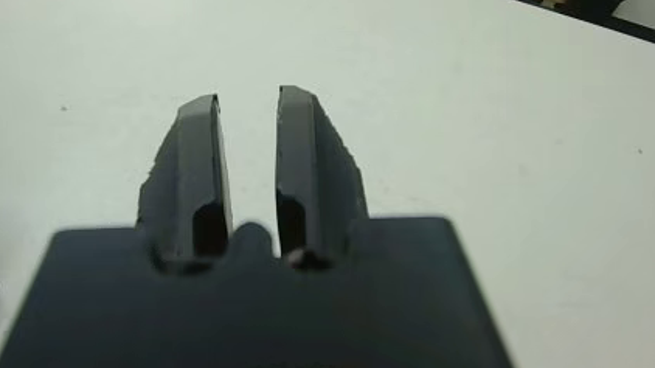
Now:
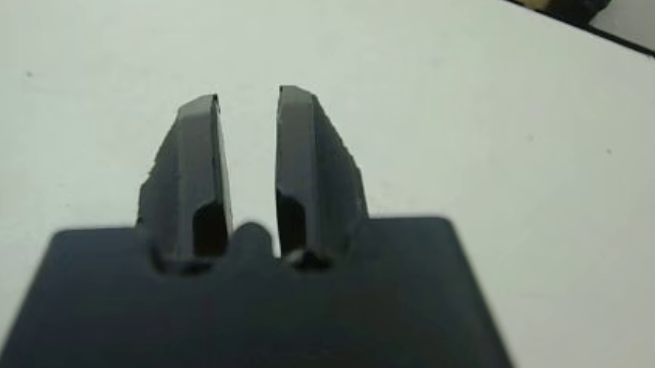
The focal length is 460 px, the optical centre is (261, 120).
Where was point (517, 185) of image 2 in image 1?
[538, 189]
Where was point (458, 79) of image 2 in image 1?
[473, 85]
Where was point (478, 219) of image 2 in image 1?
[499, 227]
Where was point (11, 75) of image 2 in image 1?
[34, 108]
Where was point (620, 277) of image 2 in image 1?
[649, 279]
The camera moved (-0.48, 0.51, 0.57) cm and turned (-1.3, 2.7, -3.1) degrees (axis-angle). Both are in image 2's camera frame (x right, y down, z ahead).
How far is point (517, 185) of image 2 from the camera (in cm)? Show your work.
In image 1: (538, 189)
Lens distortion: small
Without the rotation = (538, 189) rotated by (1.3, -2.7, 3.1) degrees = (505, 191)
Shift in x = 505 - 517 = -12 px
Pixels from centre = 505 - 261 = 244 px
Depth = (focal length * move right - pixels from centre * move ahead) / shift = (460 * (-0.48) - 244 * 0.57) / (-12) = (-220.8 - 139.08) / (-12) = -359.88 / (-12) = 30.0 cm
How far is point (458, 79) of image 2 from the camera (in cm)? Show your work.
In image 1: (473, 85)
Lens distortion: small
Without the rotation = (473, 85) rotated by (1.3, -2.7, 3.1) degrees = (449, 86)
Shift in x = 449 - 458 = -9 px, too small to triangulate
Depth: about 38.4 cm
